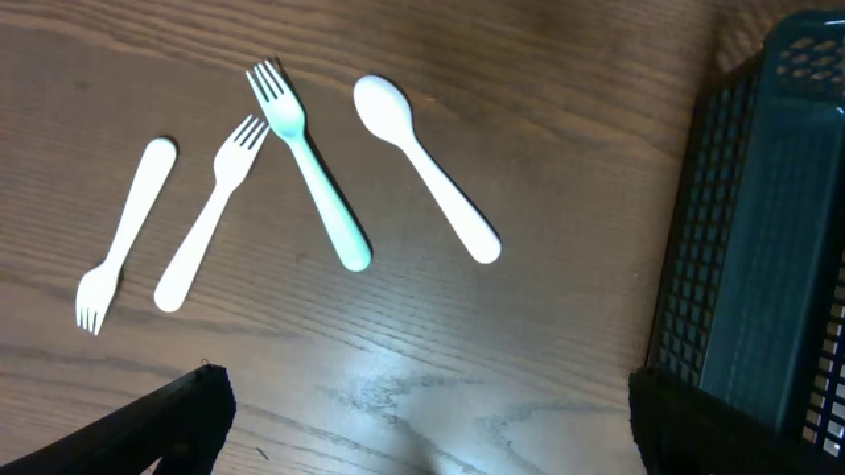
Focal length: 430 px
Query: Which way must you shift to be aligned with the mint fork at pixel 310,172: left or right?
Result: left
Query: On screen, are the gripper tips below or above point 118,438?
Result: above
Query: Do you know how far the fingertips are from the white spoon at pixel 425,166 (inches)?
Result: 9.0 inches
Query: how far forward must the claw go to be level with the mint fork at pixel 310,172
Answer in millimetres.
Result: 228 millimetres
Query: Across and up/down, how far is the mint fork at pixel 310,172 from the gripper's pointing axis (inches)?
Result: left by 3.3 inches, down by 0.8 inches
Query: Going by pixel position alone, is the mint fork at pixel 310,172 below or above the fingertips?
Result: above
